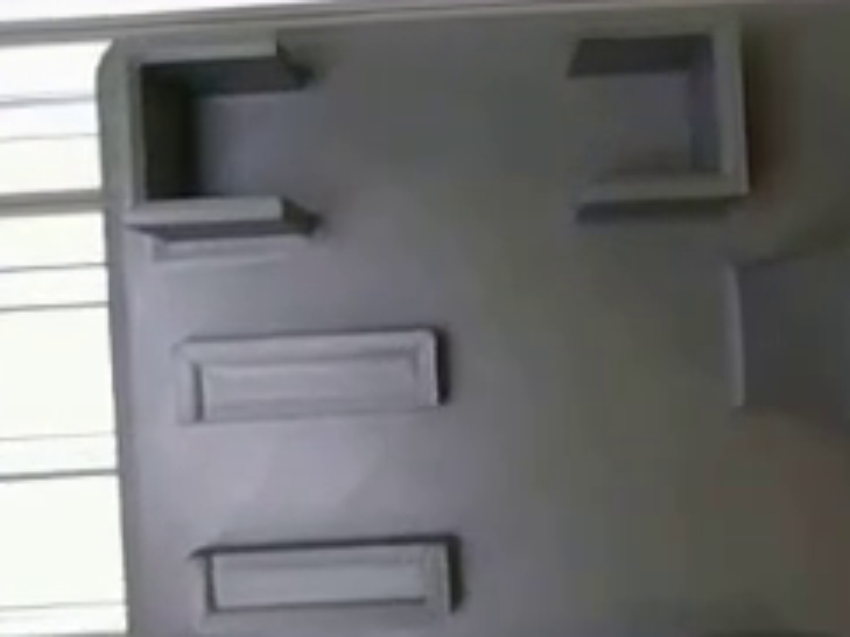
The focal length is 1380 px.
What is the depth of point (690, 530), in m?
0.32
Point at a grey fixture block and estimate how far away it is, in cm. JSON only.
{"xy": [257, 379], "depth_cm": 30.7}
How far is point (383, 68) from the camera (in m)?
0.32
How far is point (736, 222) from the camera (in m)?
0.31
